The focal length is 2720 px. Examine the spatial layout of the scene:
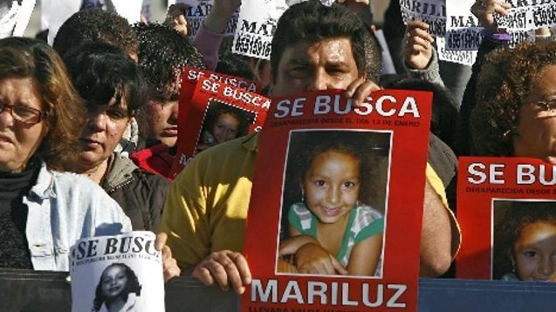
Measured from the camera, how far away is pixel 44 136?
24.9 ft

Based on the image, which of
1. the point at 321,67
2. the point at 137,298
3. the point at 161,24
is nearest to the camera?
the point at 137,298

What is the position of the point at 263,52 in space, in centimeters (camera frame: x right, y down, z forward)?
(-6, -45, 1174)

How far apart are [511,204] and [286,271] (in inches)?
31.1

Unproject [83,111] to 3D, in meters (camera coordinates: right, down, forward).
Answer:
(-0.56, -0.13, 7.79)

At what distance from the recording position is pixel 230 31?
12.2 metres

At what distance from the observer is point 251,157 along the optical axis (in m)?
7.67

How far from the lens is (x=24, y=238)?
7.28 meters

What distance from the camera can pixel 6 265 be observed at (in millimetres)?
7226

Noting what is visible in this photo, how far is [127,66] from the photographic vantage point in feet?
30.1

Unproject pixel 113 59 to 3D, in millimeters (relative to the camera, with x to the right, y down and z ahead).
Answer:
(-558, -326, 9190)

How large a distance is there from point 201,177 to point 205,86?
2.24m

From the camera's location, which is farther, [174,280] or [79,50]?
[79,50]

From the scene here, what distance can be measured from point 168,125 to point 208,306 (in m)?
3.60

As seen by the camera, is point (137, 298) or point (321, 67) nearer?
point (137, 298)

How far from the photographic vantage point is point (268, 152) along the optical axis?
7.15 meters

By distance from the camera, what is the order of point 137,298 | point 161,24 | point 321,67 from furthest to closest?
1. point 161,24
2. point 321,67
3. point 137,298

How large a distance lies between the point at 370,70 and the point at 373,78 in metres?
0.03

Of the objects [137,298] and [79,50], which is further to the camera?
[79,50]

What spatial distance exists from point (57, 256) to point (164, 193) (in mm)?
1730

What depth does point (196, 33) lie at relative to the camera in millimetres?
11764

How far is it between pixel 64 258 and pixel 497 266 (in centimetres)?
116

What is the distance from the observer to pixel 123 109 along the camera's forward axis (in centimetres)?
907
